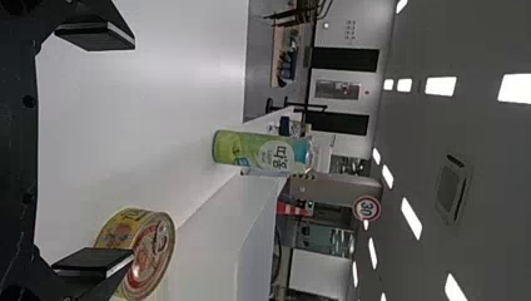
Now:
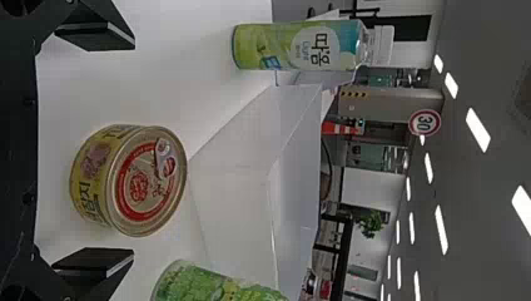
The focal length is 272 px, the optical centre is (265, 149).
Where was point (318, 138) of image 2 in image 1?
[273, 225]
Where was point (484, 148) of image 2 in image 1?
[417, 236]
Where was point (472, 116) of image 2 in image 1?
[406, 205]
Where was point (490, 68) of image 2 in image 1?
[416, 165]
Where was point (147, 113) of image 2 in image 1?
[149, 199]
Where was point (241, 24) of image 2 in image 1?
[221, 130]
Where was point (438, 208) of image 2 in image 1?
[384, 296]
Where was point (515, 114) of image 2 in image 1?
[438, 206]
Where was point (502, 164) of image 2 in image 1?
[434, 252]
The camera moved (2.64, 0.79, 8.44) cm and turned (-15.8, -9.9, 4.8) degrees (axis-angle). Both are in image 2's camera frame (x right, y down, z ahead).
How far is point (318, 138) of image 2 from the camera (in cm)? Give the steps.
Match in image 1: (273, 225)
Lens distortion: small
With the camera's turn undone = (273, 225) rotated by (15.8, 9.9, -4.8) degrees = (323, 146)
Shift in y = 146 − 138 = 8 px, too small to triangulate
Estimated depth ≈ 50.1 cm
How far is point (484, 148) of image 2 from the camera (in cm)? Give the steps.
Match in image 1: (417, 236)
Lens distortion: small
With the camera's turn undone = (417, 236) rotated by (15.8, 9.9, -4.8) degrees = (481, 148)
Shift in x = 481 − 484 = -3 px, too small to triangulate
Estimated depth ≈ 413.4 cm
